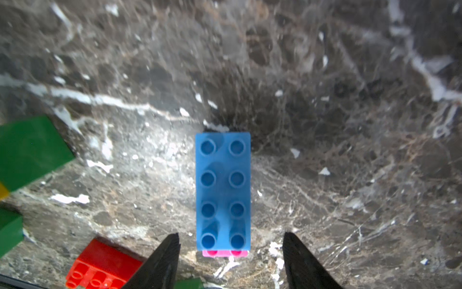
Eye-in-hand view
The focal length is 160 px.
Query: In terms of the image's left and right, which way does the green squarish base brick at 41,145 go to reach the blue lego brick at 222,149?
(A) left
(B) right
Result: B
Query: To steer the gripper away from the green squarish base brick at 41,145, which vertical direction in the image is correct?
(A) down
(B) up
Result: A
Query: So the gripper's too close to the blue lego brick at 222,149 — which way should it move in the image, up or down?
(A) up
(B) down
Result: B
